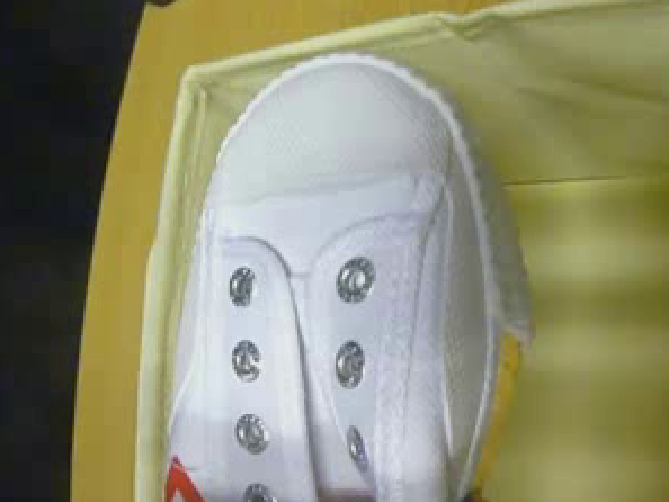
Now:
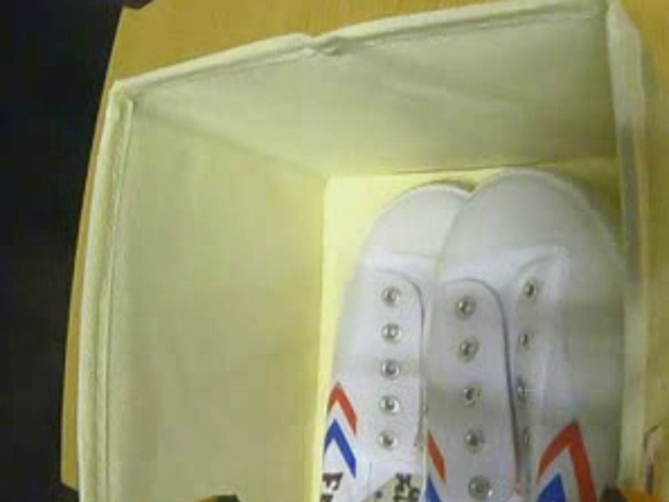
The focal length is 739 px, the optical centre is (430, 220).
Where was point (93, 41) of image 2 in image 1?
[103, 42]
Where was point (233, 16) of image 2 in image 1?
[275, 14]
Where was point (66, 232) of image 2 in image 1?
[66, 244]
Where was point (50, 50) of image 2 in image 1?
[54, 52]
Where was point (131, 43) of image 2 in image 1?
[155, 42]
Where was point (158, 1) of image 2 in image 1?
out of view
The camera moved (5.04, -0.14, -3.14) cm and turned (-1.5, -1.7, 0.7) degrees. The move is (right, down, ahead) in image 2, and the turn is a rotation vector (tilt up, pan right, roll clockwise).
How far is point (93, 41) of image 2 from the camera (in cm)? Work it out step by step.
Match in image 1: (103, 42)
Lens distortion: too large to triangulate
Estimated depth ≈ 90.8 cm
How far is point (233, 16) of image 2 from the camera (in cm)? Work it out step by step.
Match in image 1: (275, 14)
Lens distortion: too large to triangulate
Estimated depth ≈ 48.7 cm
